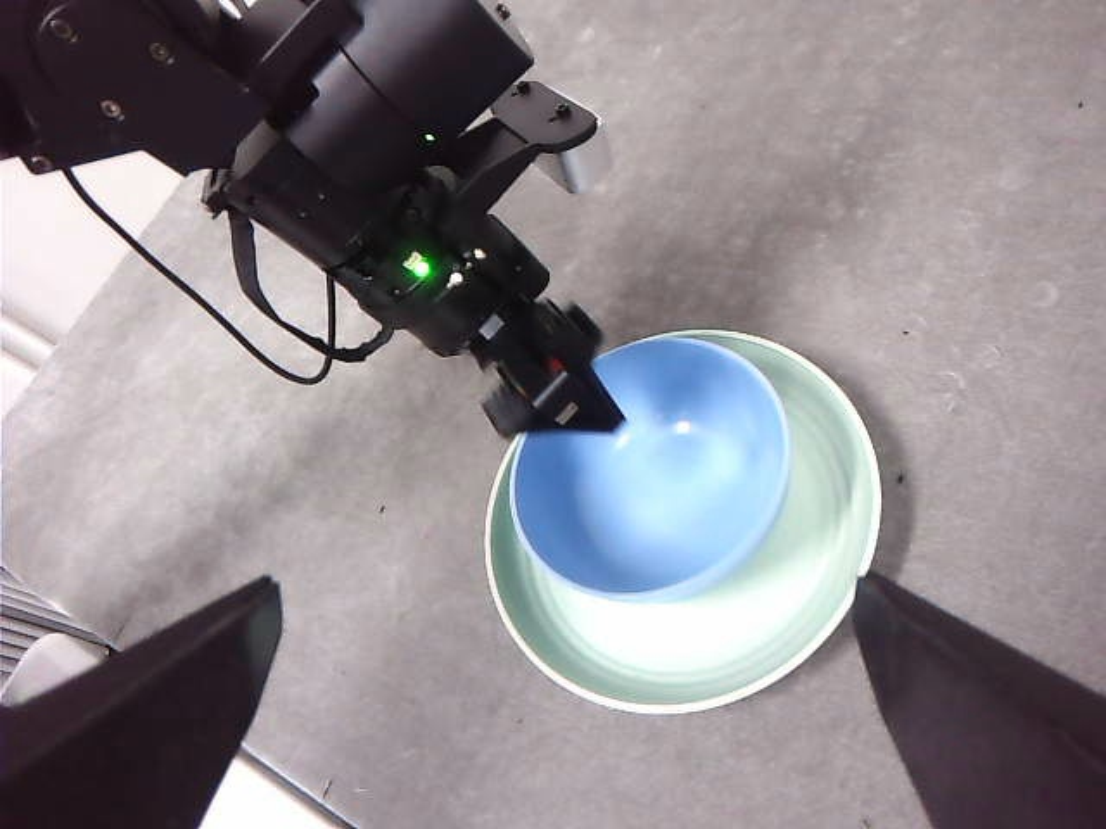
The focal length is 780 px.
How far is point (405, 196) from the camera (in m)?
0.284
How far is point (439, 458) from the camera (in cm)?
48.5
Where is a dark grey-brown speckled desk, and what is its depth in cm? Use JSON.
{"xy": [899, 192], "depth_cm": 44.4}
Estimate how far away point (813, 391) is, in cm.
38.3
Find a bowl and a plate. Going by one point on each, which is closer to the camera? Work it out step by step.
Bowl: at (666, 465), depth: about 41.1 cm
Plate: at (811, 553), depth: about 36.2 cm
Compare the depths: 36.2 < 41.1
Closer: plate
